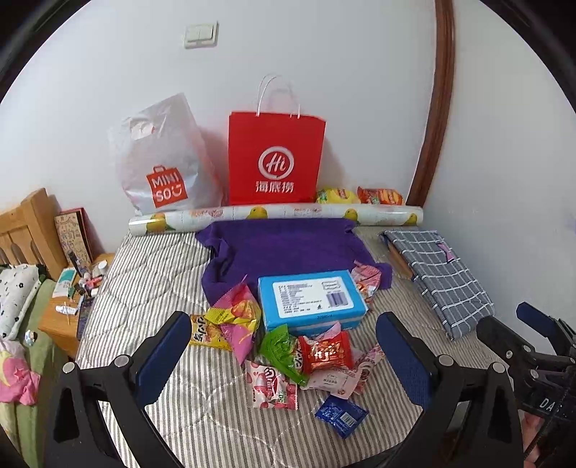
The direct distance between the spot at pixel [301, 284] and the roll at pixel [280, 213] works out to 24 centimetres.
The roll at pixel [280, 213] is at a depth of 53 centimetres.
The pink bag at pixel [367, 280] lies at roughly 36 centimetres from the camera.
Between the spot at pixel [301, 284] and the spot at pixel [154, 82], the lens is nearest to the spot at pixel [301, 284].
